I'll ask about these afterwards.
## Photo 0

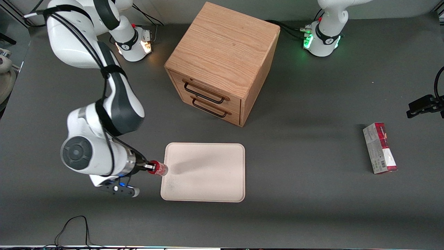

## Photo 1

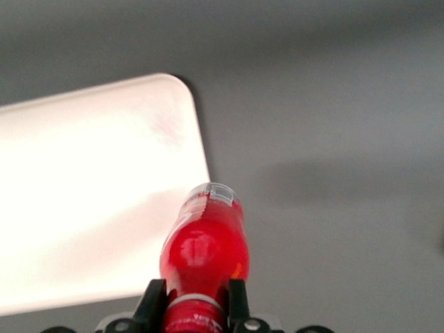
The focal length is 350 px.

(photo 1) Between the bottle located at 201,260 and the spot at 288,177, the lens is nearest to the bottle located at 201,260.
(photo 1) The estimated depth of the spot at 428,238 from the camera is 442 mm.
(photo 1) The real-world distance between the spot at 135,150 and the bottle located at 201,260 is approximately 271 mm.
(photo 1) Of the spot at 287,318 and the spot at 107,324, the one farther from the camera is the spot at 287,318.
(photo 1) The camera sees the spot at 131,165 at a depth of 415 mm.
